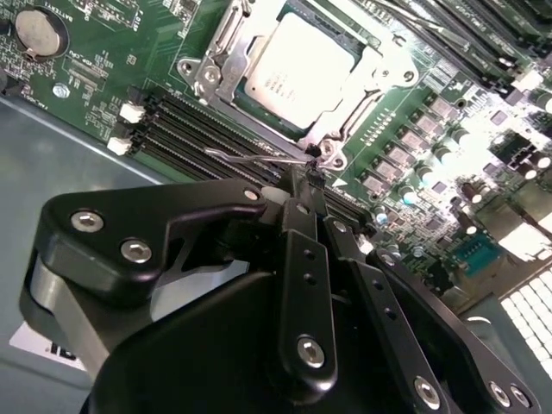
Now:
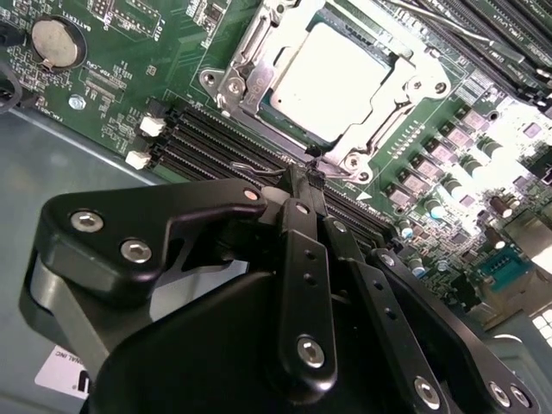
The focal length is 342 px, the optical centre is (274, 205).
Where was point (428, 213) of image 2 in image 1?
[401, 199]
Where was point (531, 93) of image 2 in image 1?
[493, 81]
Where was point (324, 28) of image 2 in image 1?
[294, 18]
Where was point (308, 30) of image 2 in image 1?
[278, 20]
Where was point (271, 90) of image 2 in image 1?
[245, 78]
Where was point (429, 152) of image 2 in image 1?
[400, 138]
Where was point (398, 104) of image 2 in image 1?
[367, 92]
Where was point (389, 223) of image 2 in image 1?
[365, 209]
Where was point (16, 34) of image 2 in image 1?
[1, 24]
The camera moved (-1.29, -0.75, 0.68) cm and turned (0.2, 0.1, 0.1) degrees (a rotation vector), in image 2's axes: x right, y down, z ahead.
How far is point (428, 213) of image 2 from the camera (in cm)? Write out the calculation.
In image 1: (401, 199)
Lens distortion: small
Without the rotation = (401, 199) rotated by (-0.2, -0.1, -0.1) degrees = (400, 200)
Disparity in x = 400 - 428 = -28 px
Pixels from centre = 400 - 274 = 126 px
Depth = (focal length · move right - pixels from centre · move ahead) / disparity = (342 · (-1.29) - 126 · 0.68) / (-28) = (-441.18 - 85.68) / (-28) = -526.86 / (-28) = 18.8 cm
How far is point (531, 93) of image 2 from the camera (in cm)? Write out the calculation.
In image 1: (493, 81)
Lens distortion: small
Without the rotation = (493, 81) rotated by (-0.2, -0.1, -0.1) degrees = (492, 82)
Disparity in x = 492 - 531 = -39 px
Pixels from centre = 492 - 274 = 218 px
Depth = (focal length · move right - pixels from centre · move ahead) / disparity = (342 · (-1.29) - 218 · 0.68) / (-39) = (-441.18 - 148.24) / (-39) = -589.42 / (-39) = 15.1 cm
